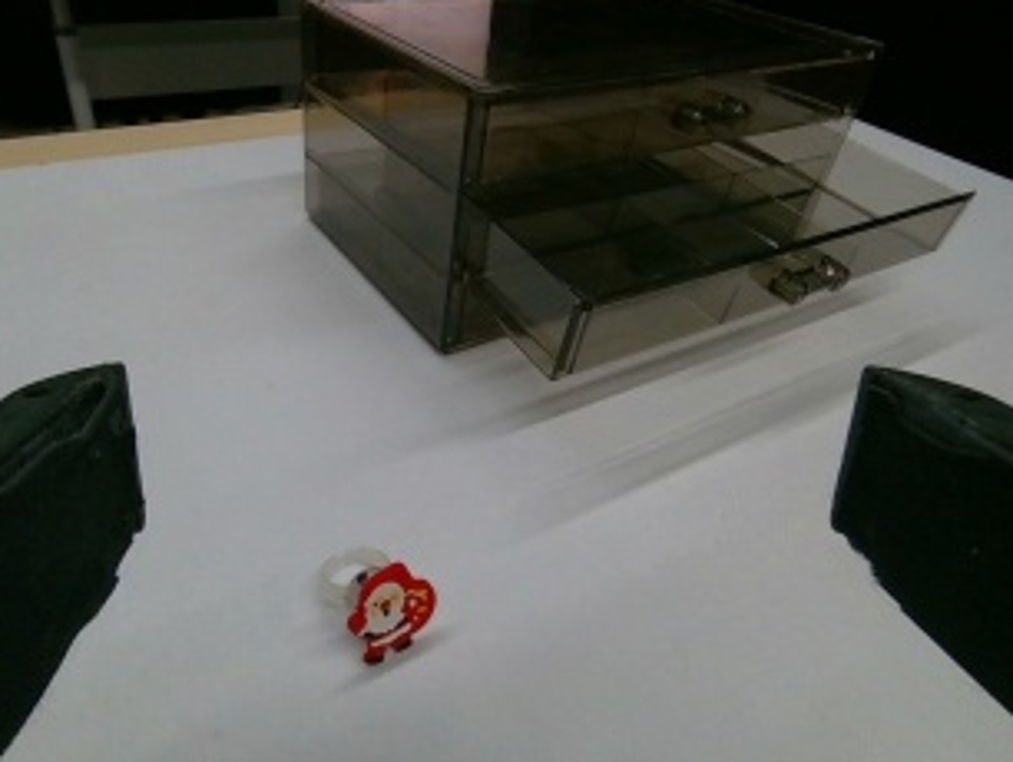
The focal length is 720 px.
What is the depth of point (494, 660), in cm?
19.0
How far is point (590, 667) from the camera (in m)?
0.19
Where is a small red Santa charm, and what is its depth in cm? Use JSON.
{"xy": [395, 607], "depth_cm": 18.3}
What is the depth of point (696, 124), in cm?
28.8
